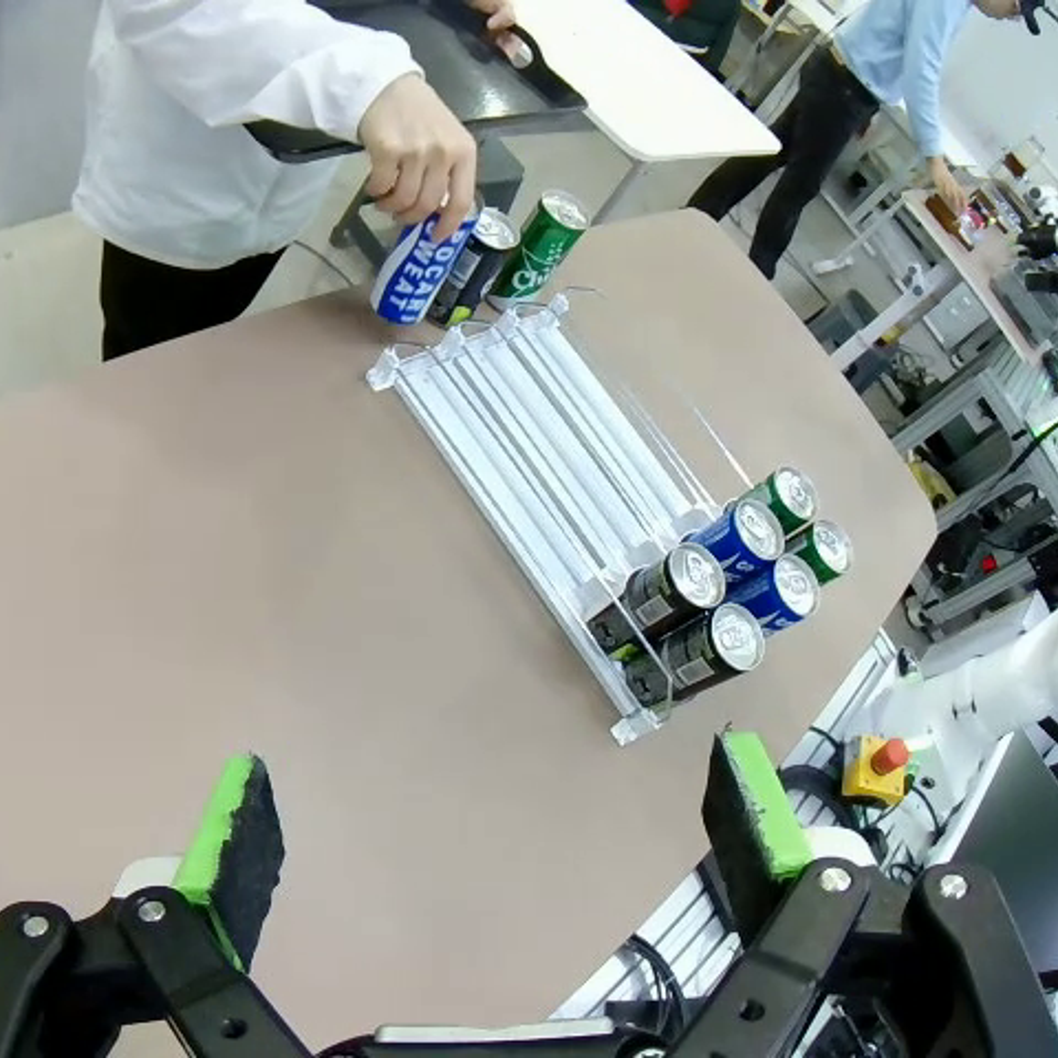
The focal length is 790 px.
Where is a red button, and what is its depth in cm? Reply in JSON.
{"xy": [889, 759], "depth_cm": 82.8}
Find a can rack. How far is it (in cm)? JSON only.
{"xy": [576, 479], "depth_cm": 72.3}
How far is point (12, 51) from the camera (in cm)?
186.6
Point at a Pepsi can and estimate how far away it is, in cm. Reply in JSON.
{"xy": [415, 270], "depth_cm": 60.4}
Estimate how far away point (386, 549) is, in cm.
62.0
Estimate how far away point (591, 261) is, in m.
0.891
